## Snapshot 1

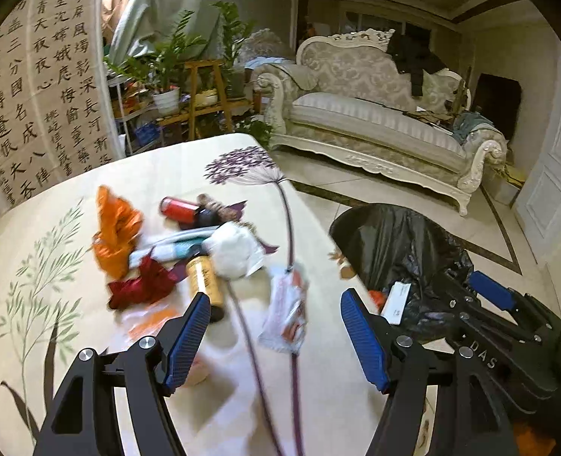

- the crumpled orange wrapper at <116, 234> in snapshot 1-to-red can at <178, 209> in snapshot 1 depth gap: 47mm.
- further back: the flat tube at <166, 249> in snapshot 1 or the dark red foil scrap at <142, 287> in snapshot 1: The flat tube.
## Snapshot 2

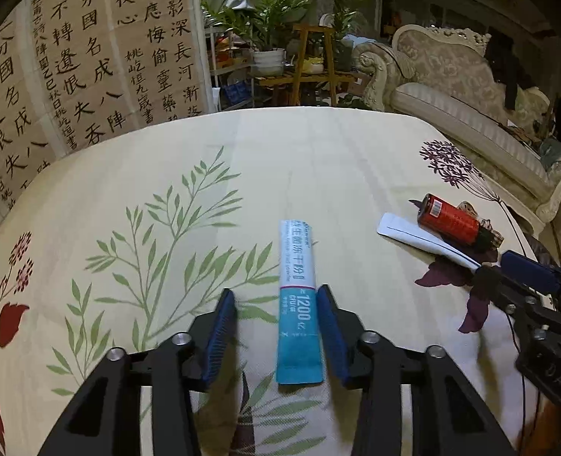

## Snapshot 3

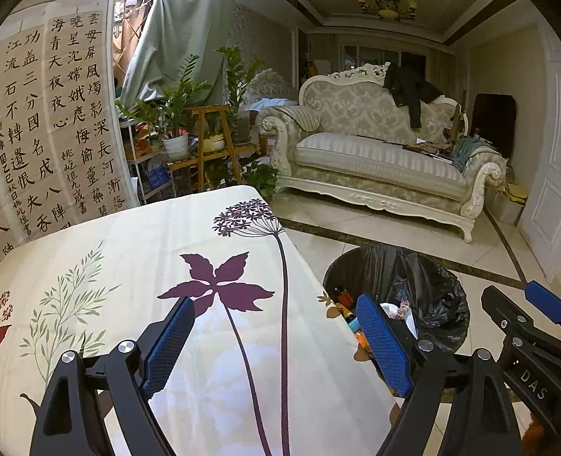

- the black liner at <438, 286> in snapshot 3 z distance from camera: 374mm.
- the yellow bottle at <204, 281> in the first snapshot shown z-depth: 165mm.
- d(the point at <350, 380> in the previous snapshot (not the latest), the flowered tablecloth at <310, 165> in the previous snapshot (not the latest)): 180mm.
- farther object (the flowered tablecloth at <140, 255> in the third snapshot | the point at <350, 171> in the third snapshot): The point at <350, 171> in the third snapshot.
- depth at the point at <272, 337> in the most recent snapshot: 207mm.
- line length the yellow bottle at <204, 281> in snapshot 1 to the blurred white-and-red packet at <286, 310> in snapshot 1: 64mm.
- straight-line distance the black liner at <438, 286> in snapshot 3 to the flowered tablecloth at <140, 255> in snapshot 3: 540mm.
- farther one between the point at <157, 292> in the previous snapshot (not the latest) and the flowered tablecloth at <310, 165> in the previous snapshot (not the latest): The flowered tablecloth at <310, 165> in the previous snapshot (not the latest).
